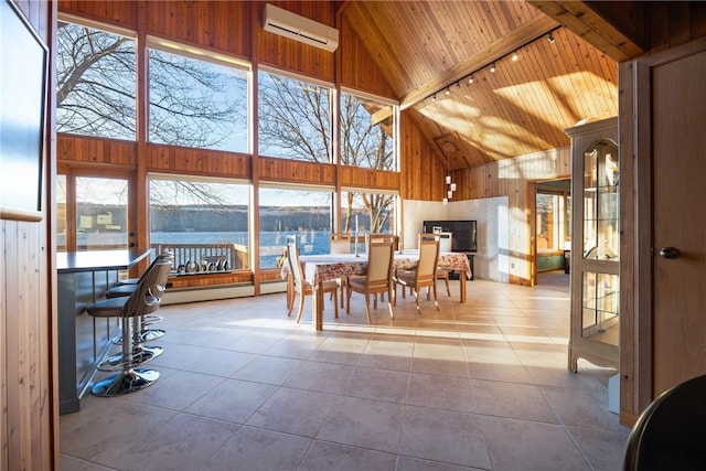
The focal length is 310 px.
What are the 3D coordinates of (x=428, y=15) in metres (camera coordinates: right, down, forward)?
(1.21, -3.52, 4.96)

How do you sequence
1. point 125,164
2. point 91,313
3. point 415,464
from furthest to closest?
point 125,164
point 91,313
point 415,464

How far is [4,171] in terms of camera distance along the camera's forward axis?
32.5 inches

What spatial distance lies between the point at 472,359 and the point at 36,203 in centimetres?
276

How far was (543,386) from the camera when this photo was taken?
6.81 feet

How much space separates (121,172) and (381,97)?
16.3ft

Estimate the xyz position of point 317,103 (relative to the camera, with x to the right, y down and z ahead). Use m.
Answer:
(-0.71, -2.64, 6.16)

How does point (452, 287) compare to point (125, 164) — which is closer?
point (125, 164)

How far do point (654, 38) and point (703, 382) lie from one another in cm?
187

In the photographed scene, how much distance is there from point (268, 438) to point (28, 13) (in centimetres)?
195

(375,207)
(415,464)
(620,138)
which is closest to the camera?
(415,464)

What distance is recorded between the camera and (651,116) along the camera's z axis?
1570 mm

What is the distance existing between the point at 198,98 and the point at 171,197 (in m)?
1.70

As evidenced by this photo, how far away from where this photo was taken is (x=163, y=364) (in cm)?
245

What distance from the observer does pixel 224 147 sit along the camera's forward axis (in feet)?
16.7

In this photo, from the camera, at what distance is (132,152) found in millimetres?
4375

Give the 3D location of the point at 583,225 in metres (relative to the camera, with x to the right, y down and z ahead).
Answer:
(1.66, -0.07, 2.23)

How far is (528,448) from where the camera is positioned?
1.48 meters

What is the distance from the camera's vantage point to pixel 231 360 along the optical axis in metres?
2.53

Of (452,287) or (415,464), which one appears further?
(452,287)

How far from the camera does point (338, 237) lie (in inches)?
198

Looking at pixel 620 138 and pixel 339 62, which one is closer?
pixel 620 138

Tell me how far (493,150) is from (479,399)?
5.58m
